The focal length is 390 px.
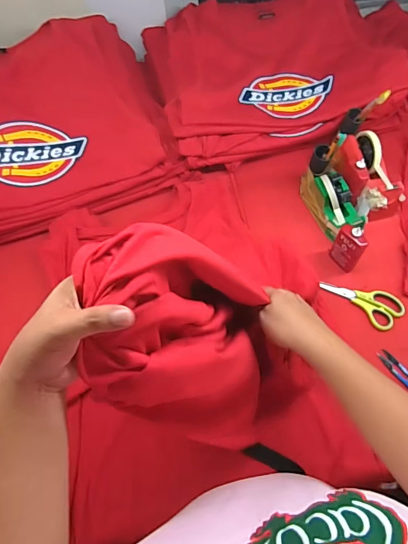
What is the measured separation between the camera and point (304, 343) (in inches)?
18.74

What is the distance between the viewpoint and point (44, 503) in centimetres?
36.2

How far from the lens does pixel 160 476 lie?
0.603 metres

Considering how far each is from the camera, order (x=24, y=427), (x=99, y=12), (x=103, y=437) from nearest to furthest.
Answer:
(x=24, y=427) → (x=103, y=437) → (x=99, y=12)

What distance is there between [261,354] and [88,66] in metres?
0.698

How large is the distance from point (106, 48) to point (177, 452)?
2.702 ft

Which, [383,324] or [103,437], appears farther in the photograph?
[383,324]

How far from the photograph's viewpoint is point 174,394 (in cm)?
38.1

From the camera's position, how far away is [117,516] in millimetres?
592

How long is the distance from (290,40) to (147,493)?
985 millimetres

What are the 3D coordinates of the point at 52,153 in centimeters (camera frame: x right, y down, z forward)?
(-32.2, -25.4, 83.9)

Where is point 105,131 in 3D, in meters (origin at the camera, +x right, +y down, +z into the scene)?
(-0.211, -0.302, 0.842)

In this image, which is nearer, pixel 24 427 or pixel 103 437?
pixel 24 427

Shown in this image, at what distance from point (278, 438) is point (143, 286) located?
42.0 centimetres

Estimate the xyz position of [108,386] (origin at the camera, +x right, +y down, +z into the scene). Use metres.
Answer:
(-0.092, 0.110, 0.388)

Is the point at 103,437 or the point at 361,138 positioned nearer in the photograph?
the point at 103,437

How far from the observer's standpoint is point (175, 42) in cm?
90.9

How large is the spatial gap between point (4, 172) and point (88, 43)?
1.092 ft

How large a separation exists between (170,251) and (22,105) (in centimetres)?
64.5

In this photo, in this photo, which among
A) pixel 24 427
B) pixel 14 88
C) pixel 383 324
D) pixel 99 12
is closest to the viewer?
pixel 24 427

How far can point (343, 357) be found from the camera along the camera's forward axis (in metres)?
0.450

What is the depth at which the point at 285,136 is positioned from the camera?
0.883m

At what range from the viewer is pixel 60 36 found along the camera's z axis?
32.69 inches
